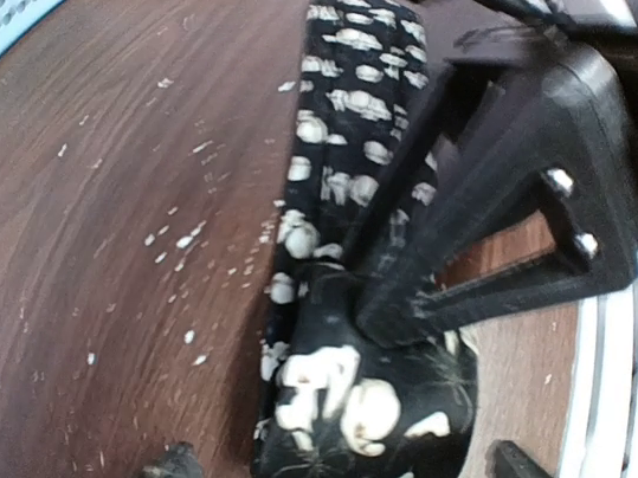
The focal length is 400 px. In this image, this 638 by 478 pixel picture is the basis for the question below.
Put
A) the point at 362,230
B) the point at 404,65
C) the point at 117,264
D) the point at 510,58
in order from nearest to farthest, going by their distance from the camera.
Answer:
the point at 510,58
the point at 362,230
the point at 117,264
the point at 404,65

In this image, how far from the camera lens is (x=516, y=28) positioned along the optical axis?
4.09 inches

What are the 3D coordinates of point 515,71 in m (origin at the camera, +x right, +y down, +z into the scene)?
(0.046, -0.041, 0.082)

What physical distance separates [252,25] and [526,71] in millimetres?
207

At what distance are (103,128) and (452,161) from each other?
0.176 metres

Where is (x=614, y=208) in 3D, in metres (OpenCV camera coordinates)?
(0.068, -0.008, 0.075)

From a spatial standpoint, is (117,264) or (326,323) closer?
(326,323)

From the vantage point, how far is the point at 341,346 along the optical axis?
0.102 metres

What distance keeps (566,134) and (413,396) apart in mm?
74

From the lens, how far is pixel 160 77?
20.3 cm

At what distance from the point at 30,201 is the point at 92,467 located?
125 mm

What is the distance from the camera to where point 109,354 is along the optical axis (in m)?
0.135

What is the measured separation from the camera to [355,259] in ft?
0.440

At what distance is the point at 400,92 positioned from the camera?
205 millimetres

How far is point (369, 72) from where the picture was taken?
0.674ft

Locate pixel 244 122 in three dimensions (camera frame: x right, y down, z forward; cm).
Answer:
(-3.8, -5.9, 19.3)

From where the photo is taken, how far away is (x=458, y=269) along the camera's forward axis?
0.558ft

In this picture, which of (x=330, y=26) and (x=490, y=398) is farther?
(x=330, y=26)

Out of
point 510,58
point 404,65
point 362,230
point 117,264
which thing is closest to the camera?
point 510,58

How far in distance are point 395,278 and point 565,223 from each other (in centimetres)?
4.6

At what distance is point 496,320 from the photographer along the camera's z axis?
0.160m

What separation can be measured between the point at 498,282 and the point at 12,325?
0.185m
